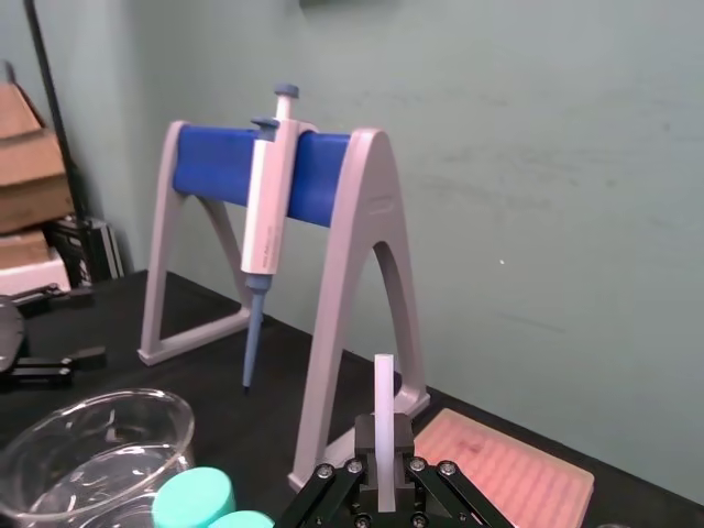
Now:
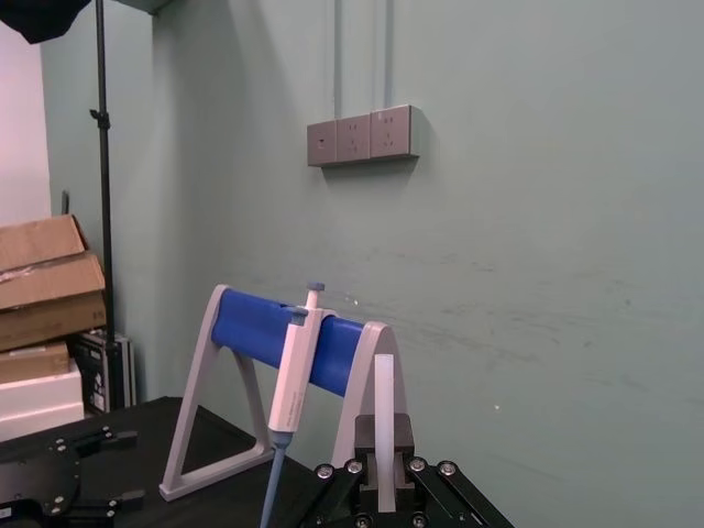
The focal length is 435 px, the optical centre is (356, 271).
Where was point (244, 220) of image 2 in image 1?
[212, 74]
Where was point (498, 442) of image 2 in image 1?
[502, 299]
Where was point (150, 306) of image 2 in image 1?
[124, 187]
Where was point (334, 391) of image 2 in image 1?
[318, 222]
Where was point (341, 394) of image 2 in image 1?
[326, 224]
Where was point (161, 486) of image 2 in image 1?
[139, 351]
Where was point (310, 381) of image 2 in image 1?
[289, 214]
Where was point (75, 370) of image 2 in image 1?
[57, 258]
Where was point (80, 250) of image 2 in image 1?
[36, 127]
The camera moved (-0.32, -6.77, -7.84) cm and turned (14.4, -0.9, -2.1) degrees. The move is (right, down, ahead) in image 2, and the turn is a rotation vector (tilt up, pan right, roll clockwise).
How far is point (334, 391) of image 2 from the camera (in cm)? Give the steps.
In image 1: (318, 222)
Lens distortion: small
Corrected for the turn = (318, 222) rotated by (-14.4, 0.9, 2.1) degrees = (325, 331)
Disparity in y = 331 − 391 = -60 px
Pixels from centre = 331 − 271 = 60 px
Depth = (focal length × move down − pixels from centre × move ahead) ÷ disparity = (435 × (-6.77) − 60 × (-7.84)) ÷ (-60) = (-2944.95 − (-470.4)) ÷ (-60) = -2474.55 ÷ (-60) = 41.2 cm
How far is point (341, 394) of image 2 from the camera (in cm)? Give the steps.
In image 1: (326, 224)
Lens distortion: small
Corrected for the turn = (326, 224) rotated by (-14.4, 0.9, 2.1) degrees = (333, 333)
Disparity in y = 333 − 394 = -61 px
Pixels from centre = 333 − 271 = 62 px
Depth = (focal length × move down − pixels from centre × move ahead) ÷ disparity = (435 × (-6.77) − 62 × (-7.84)) ÷ (-61) = (-2944.95 − (-486.08)) ÷ (-61) = -2458.87 ÷ (-61) = 40.3 cm
